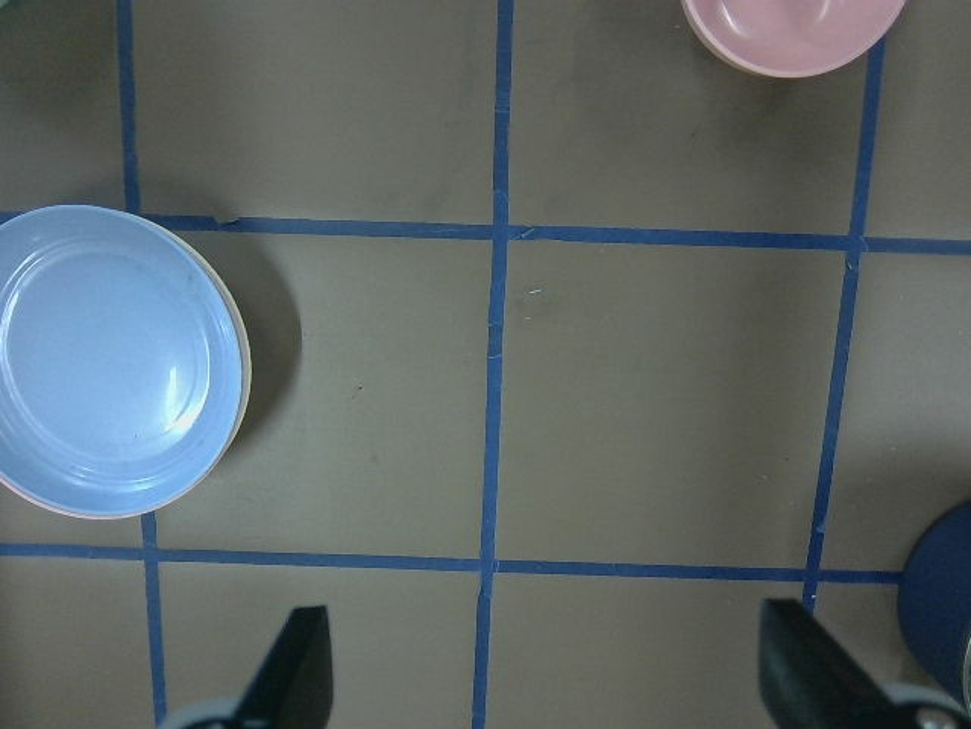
Query: What lateral and vertical jog brings the TCP onto the line toward the pink plate @ (791, 38)? Reply in plain English.
Result: 0.175 m to the right and 0.228 m up in the gripper's frame.
Query: From the end effector's own viewpoint, up or down to point at the light blue plate @ (126, 353)? Answer in a sentence.
Result: Go up.
Query: Relative to my gripper, is the light blue plate @ (126, 353) on the left or the right? Tell me briefly.
Result: From what I can see, left.
Query: how far do I still have to push forward to be even with the light blue plate @ (126, 353)
Tell me briefly.
Result: 0.324 m more.
Query: Along the approach direction, how far must the gripper still advance to reach the pink plate @ (791, 38)? Answer in a sentence.
Result: It's 0.305 m.
